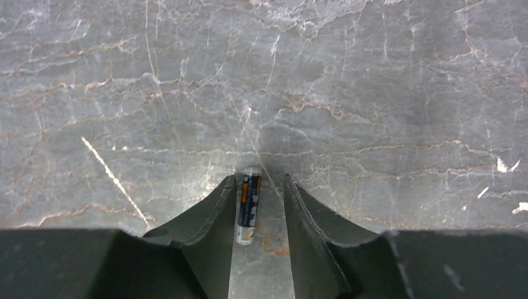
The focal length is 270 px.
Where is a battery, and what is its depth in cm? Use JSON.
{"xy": [251, 171], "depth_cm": 15.5}
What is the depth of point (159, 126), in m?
0.16
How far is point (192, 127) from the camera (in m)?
0.16
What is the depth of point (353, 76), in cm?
15.3
